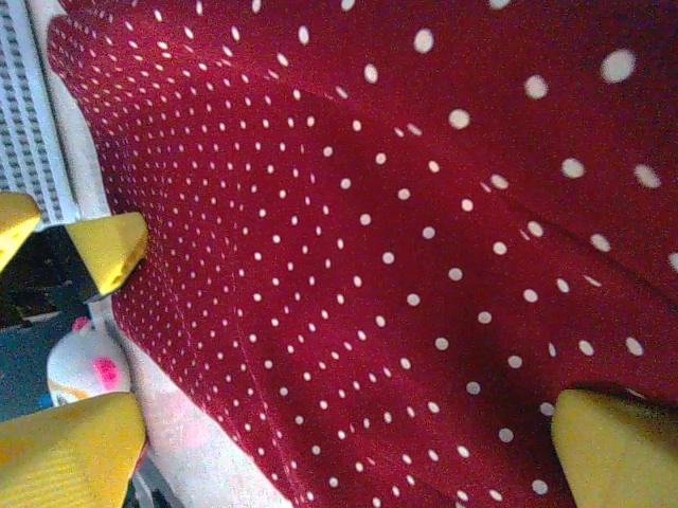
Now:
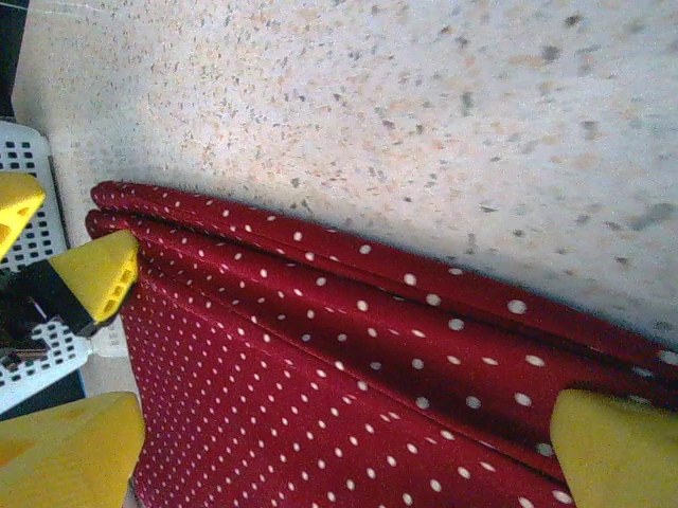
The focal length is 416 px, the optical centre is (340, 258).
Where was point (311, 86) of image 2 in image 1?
out of view
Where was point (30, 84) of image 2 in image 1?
out of view
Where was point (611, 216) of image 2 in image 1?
out of view
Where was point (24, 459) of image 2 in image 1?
on the gripper
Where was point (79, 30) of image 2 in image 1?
out of view
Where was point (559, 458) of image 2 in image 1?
on the gripper
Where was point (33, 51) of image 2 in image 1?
out of view
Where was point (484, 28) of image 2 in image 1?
out of view
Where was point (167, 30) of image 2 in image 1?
out of view
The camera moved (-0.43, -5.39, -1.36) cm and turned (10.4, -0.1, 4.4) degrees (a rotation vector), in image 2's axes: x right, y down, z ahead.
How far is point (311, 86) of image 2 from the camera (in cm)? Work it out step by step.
Same point in image 1: out of view, so can't triangulate
Depth by eye: about 13.7 cm
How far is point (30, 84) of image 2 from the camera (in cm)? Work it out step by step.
Same point in image 1: out of view, so can't triangulate
Depth by eye: about 46.5 cm
